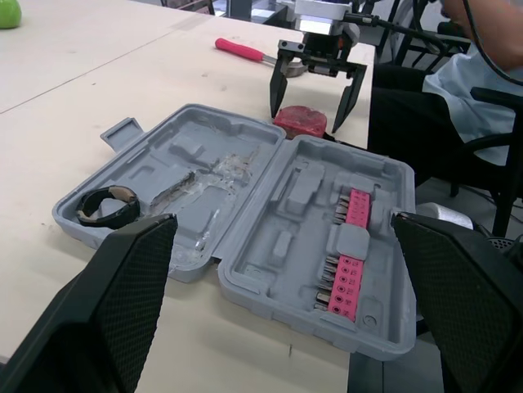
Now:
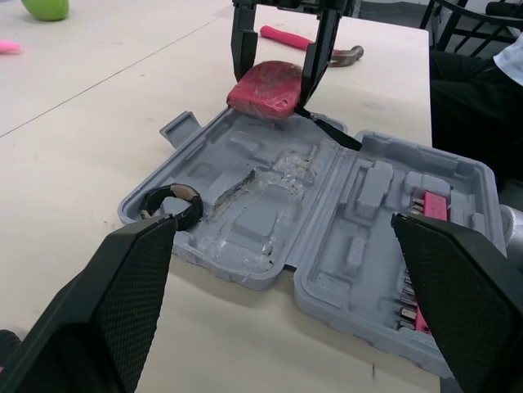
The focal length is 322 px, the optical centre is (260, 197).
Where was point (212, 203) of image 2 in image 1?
[148, 203]
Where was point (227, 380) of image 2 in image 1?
[150, 365]
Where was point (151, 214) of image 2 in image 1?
[88, 214]
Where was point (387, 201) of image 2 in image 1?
[317, 198]
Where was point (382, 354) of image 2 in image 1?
[299, 336]
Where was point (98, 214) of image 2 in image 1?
[35, 217]
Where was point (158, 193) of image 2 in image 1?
[96, 195]
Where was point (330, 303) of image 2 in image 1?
[250, 290]
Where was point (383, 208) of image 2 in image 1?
[313, 205]
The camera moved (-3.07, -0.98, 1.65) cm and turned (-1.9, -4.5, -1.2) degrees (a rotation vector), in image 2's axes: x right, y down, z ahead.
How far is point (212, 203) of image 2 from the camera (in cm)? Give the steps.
Match in image 1: (148, 203)
Lens distortion: small
Corrected for the turn = (148, 203) rotated by (1.9, 4.5, 1.2) degrees = (176, 190)
Shift in x = 176 − 212 = -36 px
Pixels from centre = 176 − 260 = -84 px
Depth = (focal length × move right − pixels from centre × move ahead) / shift = (322 × (-3.07) − (-84) × 1.65) / (-36) = (-988.54 − (-138.6)) / (-36) = -849.94 / (-36) = 23.6 cm
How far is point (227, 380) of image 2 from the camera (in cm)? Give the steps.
Match in image 1: (150, 365)
Lens distortion: small
Corrected for the turn = (150, 365) rotated by (1.9, 4.5, 1.2) degrees = (176, 346)
Shift in x = 176 − 227 = -51 px
Pixels from centre = 176 − 260 = -84 px
Depth = (focal length × move right − pixels from centre × move ahead) / shift = (322 × (-3.07) − (-84) × 1.65) / (-51) = (-988.54 − (-138.6)) / (-51) = -849.94 / (-51) = 16.7 cm
